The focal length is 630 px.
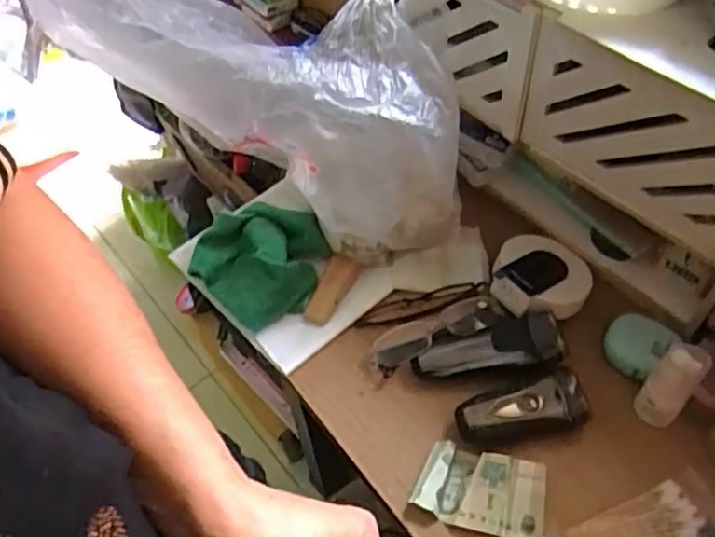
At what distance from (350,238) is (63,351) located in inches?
14.08

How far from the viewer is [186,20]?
0.565 metres

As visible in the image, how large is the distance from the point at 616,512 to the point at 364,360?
258 mm

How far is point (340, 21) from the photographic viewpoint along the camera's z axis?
20.22 inches

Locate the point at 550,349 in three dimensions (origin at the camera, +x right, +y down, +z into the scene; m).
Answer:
(0.181, 0.075, 0.583)

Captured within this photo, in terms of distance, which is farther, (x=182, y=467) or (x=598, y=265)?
(x=598, y=265)

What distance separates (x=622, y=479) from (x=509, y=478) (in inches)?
4.21

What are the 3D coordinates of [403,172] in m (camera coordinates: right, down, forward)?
(0.043, -0.090, 0.580)

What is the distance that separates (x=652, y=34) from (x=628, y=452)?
0.364 meters

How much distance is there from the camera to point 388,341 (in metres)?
0.631

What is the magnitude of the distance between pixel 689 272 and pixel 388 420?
326 mm

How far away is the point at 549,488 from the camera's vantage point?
1.812 ft

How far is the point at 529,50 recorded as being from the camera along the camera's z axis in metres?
0.546

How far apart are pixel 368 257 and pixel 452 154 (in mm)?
157

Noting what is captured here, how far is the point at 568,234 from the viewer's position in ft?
2.166

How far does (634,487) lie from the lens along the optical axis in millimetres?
546

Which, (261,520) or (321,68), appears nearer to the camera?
(261,520)

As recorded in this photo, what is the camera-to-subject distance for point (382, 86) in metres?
0.533

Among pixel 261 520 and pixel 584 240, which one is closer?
pixel 261 520

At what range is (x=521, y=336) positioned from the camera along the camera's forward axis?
0.601 metres

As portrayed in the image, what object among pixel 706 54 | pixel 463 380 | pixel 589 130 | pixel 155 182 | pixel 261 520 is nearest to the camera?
pixel 261 520

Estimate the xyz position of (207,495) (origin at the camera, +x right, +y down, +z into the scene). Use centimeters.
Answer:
(-7.2, 10.9, 31.7)

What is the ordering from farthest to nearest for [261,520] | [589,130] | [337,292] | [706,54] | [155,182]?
1. [155,182]
2. [337,292]
3. [589,130]
4. [706,54]
5. [261,520]
